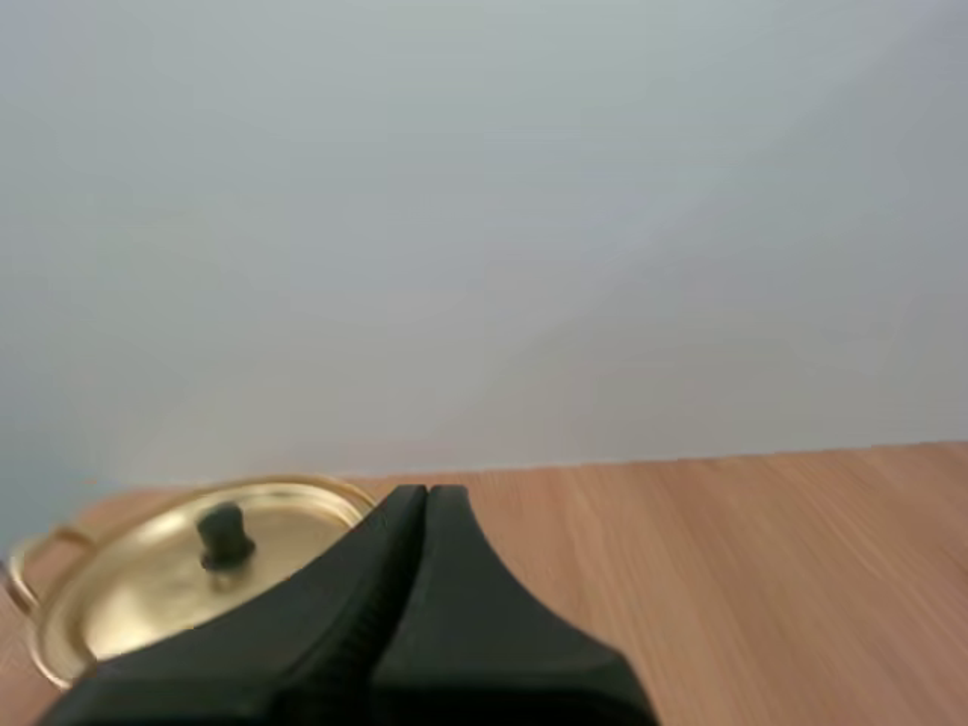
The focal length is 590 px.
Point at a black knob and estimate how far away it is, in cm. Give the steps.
Position in the image: (223, 536)
Opposite edges: (210, 510), (234, 568)
Size in pixels = sqrt((234 - 210)**2 + (568 - 510)**2) = 63 px
True size ~ 3.2 cm
Distance = focal length * true size / size in pixels = 590 * 3.2 / 63 = 30.0 cm
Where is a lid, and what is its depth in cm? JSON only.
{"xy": [197, 558], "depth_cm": 29.9}
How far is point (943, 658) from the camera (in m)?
0.315
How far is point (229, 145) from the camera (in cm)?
41.6
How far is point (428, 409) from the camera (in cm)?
50.2
